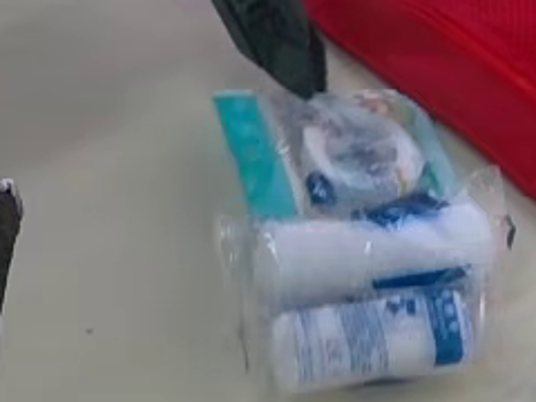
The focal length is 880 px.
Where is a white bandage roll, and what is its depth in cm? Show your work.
Location: (307, 262)
Edges: (254, 268), (496, 239)
Apparent size = sqrt((496 - 254)**2 + (268 - 239)**2) = 244 px
Physical size ~ 9.1 cm
Depth = focal length * physical size / apparent size = 880 * 9.1 / 244 = 32.8 cm
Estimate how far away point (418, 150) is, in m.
0.35
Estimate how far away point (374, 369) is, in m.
0.29
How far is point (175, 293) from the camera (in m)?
0.32
